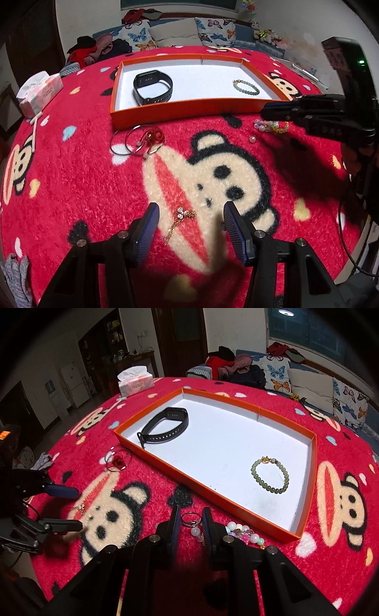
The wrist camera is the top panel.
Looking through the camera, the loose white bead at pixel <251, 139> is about 0.18 meters away.
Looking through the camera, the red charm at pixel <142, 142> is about 0.17 meters away.
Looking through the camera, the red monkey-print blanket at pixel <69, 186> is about 0.13 meters away.
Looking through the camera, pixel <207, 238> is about 0.12 meters away.
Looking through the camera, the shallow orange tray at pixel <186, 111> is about 0.19 meters away.
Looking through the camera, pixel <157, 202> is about 0.13 meters away.
